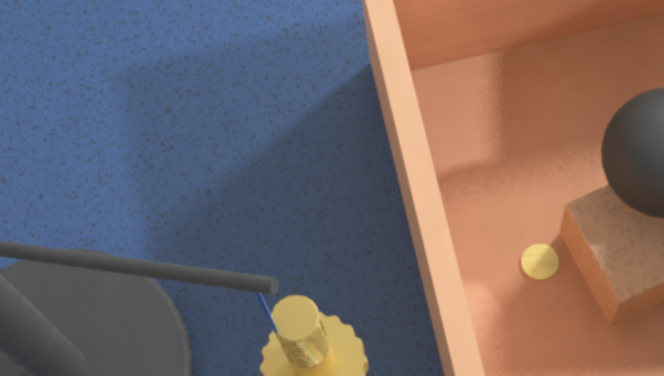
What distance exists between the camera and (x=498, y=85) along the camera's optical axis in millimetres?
885

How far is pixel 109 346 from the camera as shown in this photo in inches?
33.14

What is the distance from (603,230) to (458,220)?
0.309ft

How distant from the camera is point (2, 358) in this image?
84.4 centimetres

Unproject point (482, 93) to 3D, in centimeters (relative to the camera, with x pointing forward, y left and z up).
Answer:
(88.4, -8.8, 5.5)

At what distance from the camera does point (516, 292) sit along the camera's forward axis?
843 millimetres

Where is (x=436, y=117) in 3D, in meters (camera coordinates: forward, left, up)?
(0.881, -0.061, 0.041)

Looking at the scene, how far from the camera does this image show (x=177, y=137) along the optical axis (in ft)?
2.94

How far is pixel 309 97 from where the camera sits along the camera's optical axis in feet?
2.94

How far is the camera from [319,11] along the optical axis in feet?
3.00

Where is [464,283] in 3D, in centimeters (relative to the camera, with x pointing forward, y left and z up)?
(84.7, -7.4, -5.3)

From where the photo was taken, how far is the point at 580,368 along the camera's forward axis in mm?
826

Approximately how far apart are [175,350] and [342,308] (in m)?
0.10

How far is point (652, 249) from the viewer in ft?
2.60
